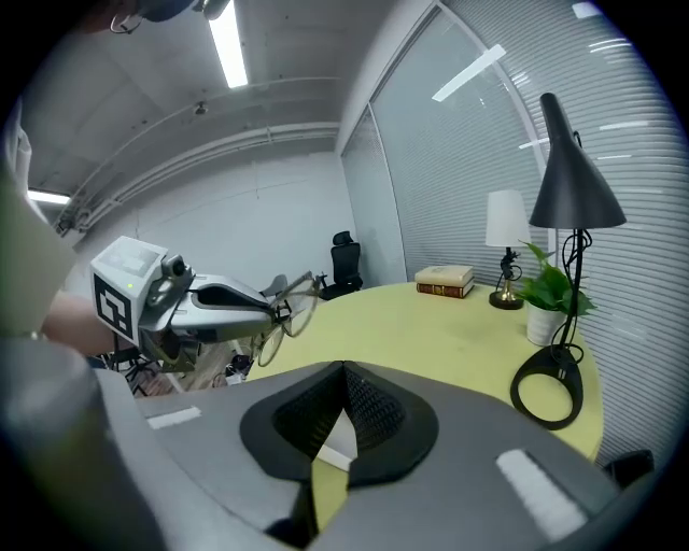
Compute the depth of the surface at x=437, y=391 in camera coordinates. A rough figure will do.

3 in

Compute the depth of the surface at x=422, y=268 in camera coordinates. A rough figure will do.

48 in

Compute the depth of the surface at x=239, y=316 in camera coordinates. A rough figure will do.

6 in

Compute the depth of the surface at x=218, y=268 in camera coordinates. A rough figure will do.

85 in

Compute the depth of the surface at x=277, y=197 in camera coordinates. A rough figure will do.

88 in

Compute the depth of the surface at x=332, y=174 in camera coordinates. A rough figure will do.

93 in

